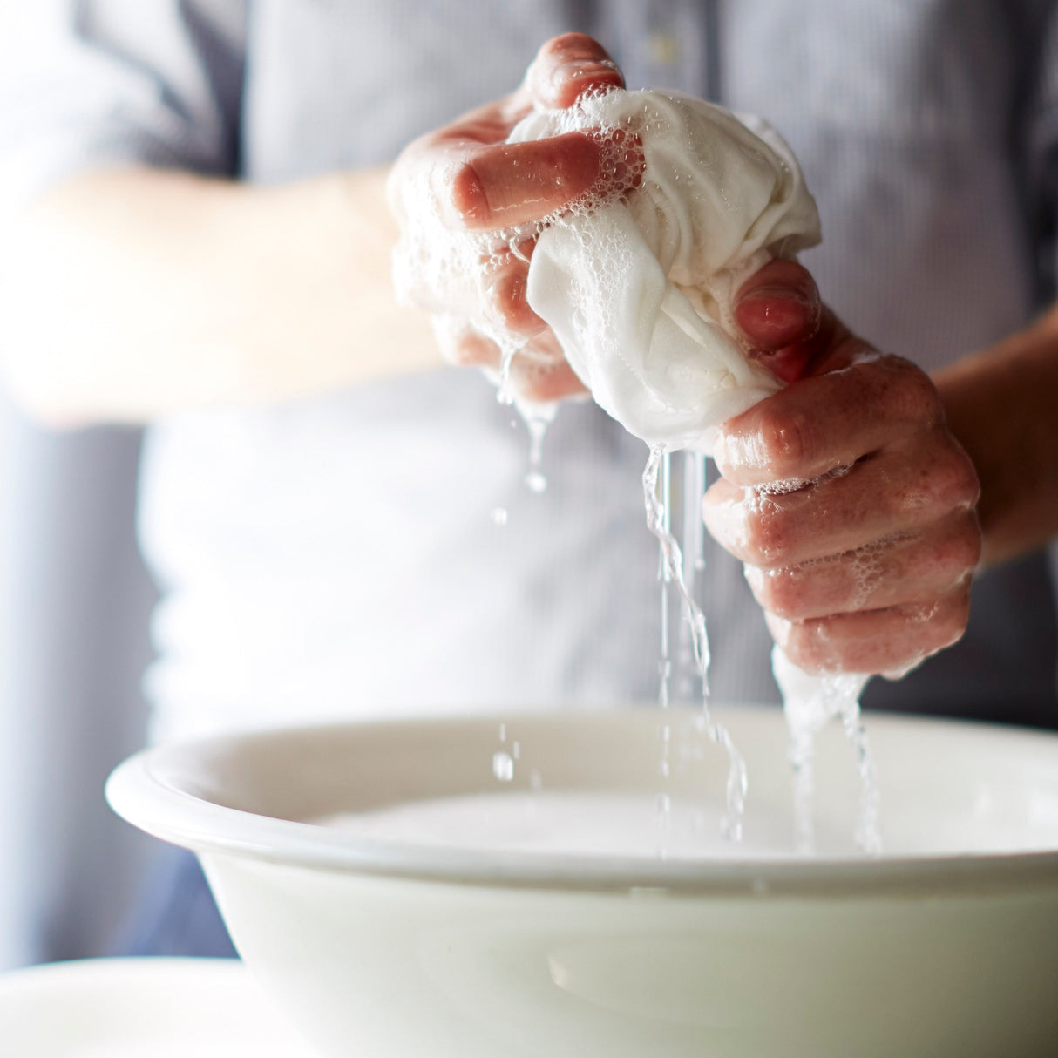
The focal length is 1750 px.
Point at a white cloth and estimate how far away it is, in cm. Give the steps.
Position in the image: (668, 261)
Endpoints: (647, 439), (688, 97)
Apparent size = √((688 - 647)² + (439 - 97)²) = 344 px
Actual size ≈ 10.5 cm
Depth = focal length · actual size / apparent size = 1750 · 10.5 / 344 = 53.4 cm
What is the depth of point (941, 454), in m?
0.571
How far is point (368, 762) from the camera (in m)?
0.659
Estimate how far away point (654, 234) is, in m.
0.531
